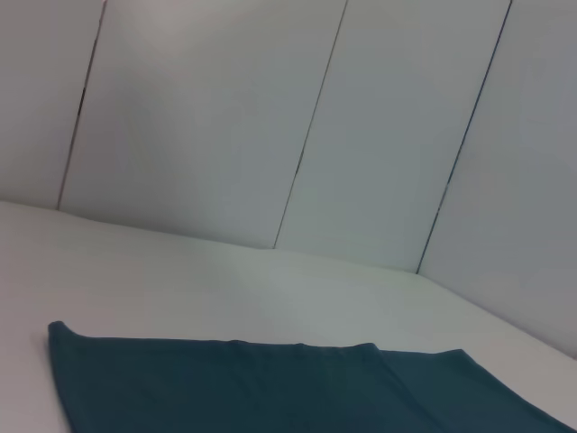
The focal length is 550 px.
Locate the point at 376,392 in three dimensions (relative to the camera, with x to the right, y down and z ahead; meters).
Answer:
(0.096, 0.176, 0.563)

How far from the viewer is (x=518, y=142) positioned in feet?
3.57

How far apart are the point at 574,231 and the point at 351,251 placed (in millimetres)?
410

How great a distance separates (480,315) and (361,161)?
0.37 metres

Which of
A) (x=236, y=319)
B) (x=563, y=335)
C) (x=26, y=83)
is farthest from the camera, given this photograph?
(x=563, y=335)

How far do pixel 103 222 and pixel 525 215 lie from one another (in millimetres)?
771

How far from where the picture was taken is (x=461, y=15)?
1.09m

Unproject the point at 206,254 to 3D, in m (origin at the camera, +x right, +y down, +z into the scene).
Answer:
(-0.124, 0.057, 0.891)

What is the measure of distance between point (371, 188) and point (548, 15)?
47.1cm

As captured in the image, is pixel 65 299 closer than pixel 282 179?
Yes

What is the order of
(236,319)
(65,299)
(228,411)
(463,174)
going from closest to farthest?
(228,411), (65,299), (236,319), (463,174)

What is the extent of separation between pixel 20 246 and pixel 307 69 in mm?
556

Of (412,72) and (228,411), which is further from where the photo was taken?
(412,72)

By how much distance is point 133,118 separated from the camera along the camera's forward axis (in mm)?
868

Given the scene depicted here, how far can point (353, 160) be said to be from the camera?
1.08m

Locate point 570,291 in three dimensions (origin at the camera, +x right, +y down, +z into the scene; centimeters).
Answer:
(50.2, 12.6, 96.9)

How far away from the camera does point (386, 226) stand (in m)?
1.17

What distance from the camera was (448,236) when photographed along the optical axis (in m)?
1.20

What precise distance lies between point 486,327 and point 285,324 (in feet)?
1.49

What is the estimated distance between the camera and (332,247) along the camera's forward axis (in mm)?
1119

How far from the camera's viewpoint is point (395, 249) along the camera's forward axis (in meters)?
1.20

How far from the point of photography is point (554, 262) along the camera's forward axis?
99.9cm

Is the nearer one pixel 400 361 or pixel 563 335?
pixel 400 361
